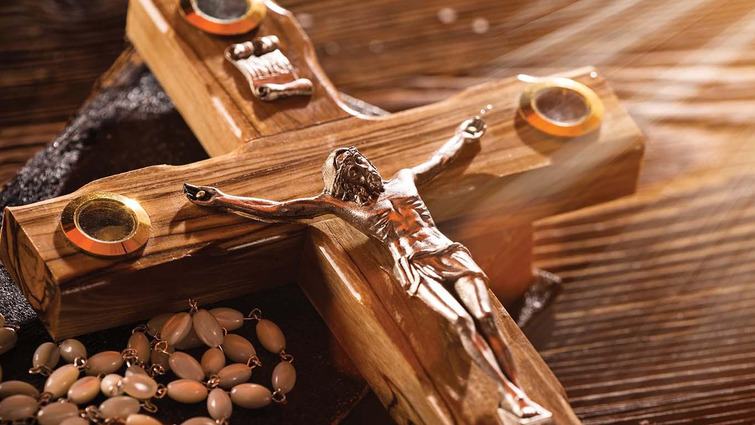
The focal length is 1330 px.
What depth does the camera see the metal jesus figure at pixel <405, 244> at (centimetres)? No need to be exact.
26 centimetres
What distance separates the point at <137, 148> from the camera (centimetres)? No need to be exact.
33 centimetres
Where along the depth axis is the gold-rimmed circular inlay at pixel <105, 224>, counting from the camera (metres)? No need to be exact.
0.26 metres
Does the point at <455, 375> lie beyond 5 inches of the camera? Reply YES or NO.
YES
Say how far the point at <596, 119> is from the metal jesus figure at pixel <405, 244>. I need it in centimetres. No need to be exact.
7 centimetres
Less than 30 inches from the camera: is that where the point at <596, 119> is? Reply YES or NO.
YES
